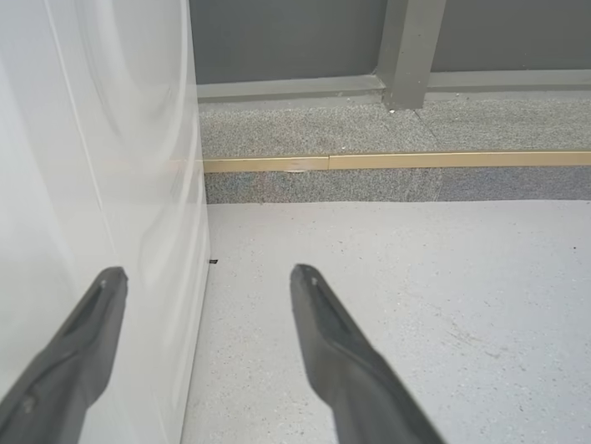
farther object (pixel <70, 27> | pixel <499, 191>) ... Pixel <499, 191>.
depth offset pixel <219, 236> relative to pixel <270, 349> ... 20.9 cm.
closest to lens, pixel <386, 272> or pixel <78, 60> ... Pixel <78, 60>.
